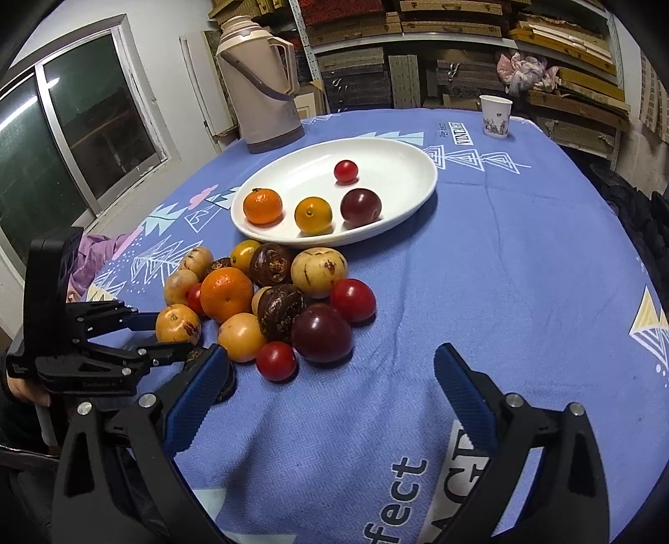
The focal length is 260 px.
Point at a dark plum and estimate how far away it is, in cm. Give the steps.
Pixel: (320, 332)
Edges: (300, 313), (343, 360)
Apparent span = √((343 − 300)² + (360 − 313)²) = 64 px
True span ≈ 4.0 cm
Distance = focal length × true span ÷ apparent span = 260 × 4.0 ÷ 64 = 16.2 cm
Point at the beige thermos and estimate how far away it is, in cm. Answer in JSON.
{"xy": [261, 88], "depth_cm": 44.0}
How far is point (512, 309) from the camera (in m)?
0.159
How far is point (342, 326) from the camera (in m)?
0.156
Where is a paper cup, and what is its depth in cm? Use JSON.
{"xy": [495, 115], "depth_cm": 35.4}
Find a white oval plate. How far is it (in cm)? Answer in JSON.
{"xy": [401, 155], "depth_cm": 32.5}
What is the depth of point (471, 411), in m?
0.073
